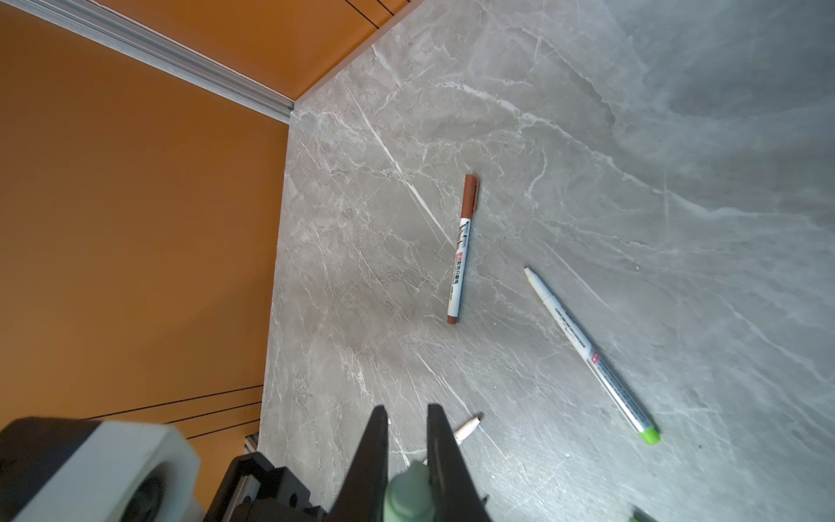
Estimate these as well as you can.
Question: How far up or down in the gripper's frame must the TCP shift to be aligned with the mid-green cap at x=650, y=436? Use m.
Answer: Shift 0.087 m down.

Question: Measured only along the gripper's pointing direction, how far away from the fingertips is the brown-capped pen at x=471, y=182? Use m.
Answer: That'd be 0.228 m.

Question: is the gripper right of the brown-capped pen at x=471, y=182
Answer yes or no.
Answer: No.

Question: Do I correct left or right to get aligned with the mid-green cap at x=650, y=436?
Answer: Looks like right.

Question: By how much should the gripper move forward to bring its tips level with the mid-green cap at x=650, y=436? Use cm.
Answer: 5.4 cm in the pointing direction.

